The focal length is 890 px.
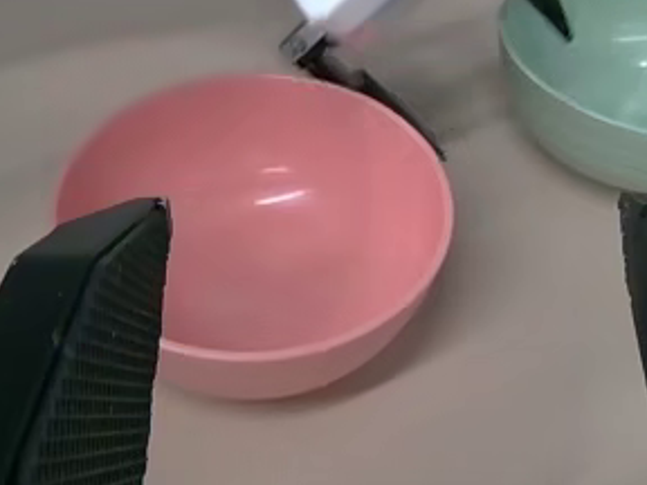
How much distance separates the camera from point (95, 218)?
90 millimetres

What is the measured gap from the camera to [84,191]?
32.4 centimetres

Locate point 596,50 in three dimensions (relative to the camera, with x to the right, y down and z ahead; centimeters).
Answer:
(13.2, -9.3, 42.0)

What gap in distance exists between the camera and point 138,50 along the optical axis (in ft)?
1.381

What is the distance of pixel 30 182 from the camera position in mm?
363

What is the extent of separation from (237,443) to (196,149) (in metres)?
0.119

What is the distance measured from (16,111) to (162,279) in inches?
12.77

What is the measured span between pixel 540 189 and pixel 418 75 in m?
0.085

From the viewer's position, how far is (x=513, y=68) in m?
0.358

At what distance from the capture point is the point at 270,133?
0.357 meters

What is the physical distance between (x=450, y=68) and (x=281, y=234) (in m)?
0.132

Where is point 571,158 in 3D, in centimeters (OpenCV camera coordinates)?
(10.2, -3.5, 36.4)

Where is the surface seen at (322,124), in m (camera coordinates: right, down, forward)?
(0.000, -0.048, 0.355)

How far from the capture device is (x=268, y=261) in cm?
33.6

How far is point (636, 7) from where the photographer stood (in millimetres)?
418

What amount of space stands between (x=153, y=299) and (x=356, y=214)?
0.259 meters

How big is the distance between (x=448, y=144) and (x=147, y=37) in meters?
0.160

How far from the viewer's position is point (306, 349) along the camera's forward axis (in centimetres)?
26.6
